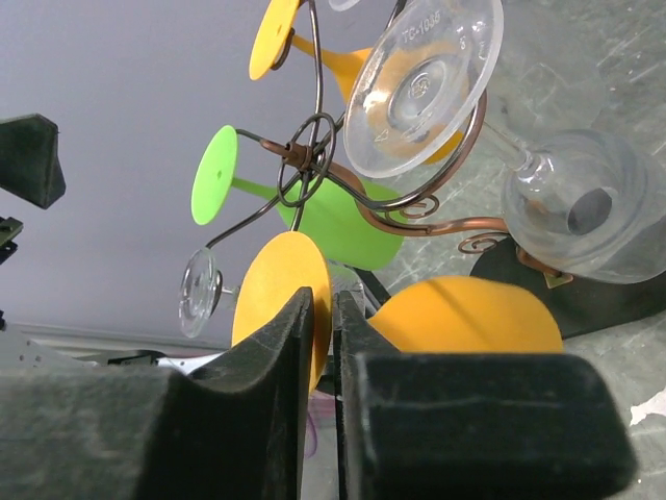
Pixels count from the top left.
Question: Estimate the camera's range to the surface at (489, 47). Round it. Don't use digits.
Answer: Five inches.

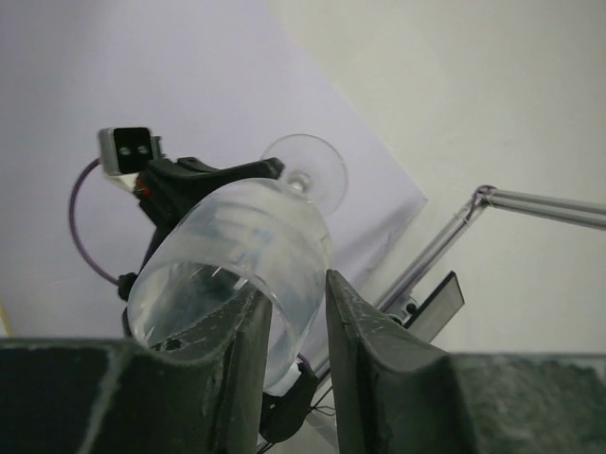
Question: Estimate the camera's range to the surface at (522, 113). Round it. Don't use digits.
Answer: Thirty-eight inches.

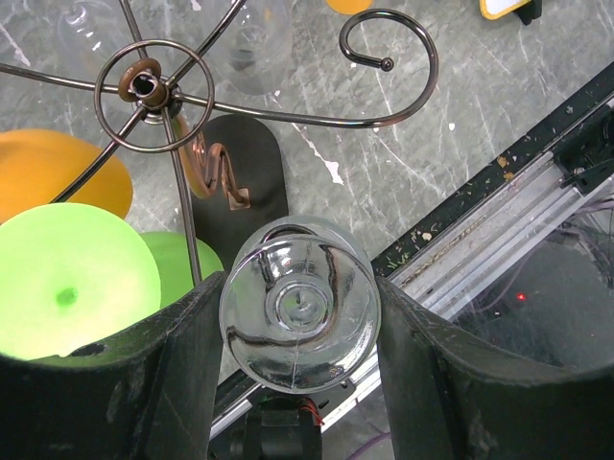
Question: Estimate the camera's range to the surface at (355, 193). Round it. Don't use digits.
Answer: Twenty inches.

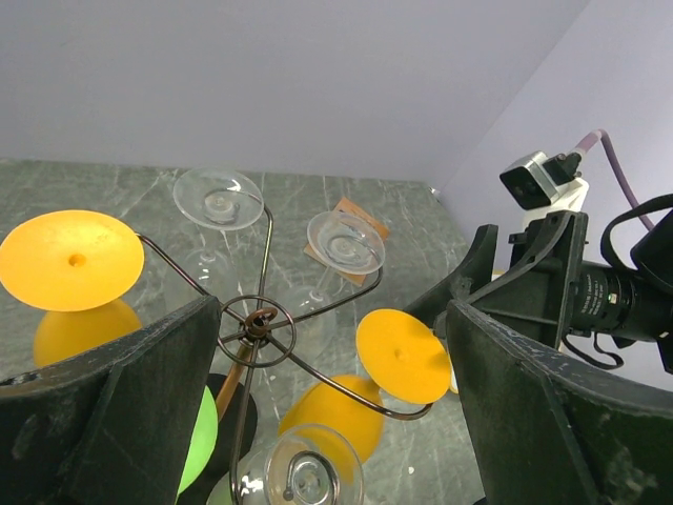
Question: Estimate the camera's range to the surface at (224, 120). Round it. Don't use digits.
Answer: Twenty-nine inches.

